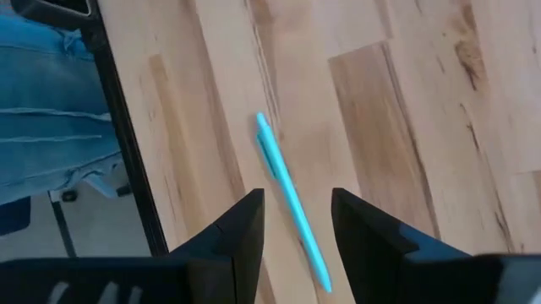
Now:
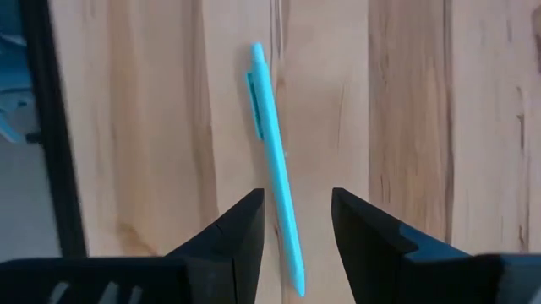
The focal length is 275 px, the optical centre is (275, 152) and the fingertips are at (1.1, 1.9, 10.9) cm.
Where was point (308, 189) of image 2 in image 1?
[318, 210]
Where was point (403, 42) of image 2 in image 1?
[362, 89]
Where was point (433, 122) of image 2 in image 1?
[400, 143]
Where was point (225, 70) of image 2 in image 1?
[242, 135]
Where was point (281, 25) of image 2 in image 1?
[273, 97]
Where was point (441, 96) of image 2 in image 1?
[401, 123]
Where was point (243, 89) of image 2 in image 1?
[256, 146]
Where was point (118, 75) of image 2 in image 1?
[175, 152]
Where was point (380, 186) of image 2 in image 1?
[371, 198]
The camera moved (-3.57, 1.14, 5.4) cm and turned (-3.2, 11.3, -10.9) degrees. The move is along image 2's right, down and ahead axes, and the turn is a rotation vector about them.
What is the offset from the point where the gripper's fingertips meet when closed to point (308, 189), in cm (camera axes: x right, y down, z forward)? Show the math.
Same point in image 1: (318, 210)
Lens distortion: small
Corrected for the turn = (318, 210) rotated by (3.2, -11.3, 10.9) degrees = (253, 196)
Disparity in x = 253 - 308 = -55 px
Pixels from centre = 253 - 275 = -22 px
Depth = (focal length * move right - pixels from centre * move ahead) / disparity = (275 * (-3.57) - (-22) * 5.4) / (-55) = (-981.75 - (-118.8)) / (-55) = -862.95 / (-55) = 15.7 cm
Right of the camera = (x - centre x) * depth / focal length = (308 - 275) * 15.7 / 275 = 1.9 cm
Down from the camera = (y - centre y) * depth / focal length = (189 - 152) * 15.7 / 275 = 2.1 cm
Offset = (right, down, depth) - fingertips = (1.9, 2.1, 15.7) - (1.1, 1.9, 10.9) = (0.8, 0.2, 4.8) cm
Between the fingers? no
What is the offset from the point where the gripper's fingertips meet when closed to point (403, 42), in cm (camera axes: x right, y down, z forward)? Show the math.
Same point in image 1: (362, 89)
Lens distortion: small
Corrected for the turn = (362, 89) rotated by (3.2, -11.3, 10.9) degrees = (317, 88)
Disparity in x = 317 - 403 = -86 px
Pixels from centre = 317 - 275 = 42 px
Depth = (focal length * move right - pixels from centre * move ahead) / disparity = (275 * (-3.57) - 42 * 5.4) / (-86) = (-981.75 - 226.8) / (-86) = -1208.55 / (-86) = 14.1 cm
Right of the camera = (x - centre x) * depth / focal length = (403 - 275) * 14.1 / 275 = 6.6 cm
Down from the camera = (y - centre y) * depth / focal length = (42 - 152) * 14.1 / 275 = -5.6 cm
Offset = (right, down, depth) - fingertips = (6.6, -5.6, 14.1) - (1.1, 1.9, 10.9) = (5.5, -7.5, 3.2) cm
Between the fingers? no
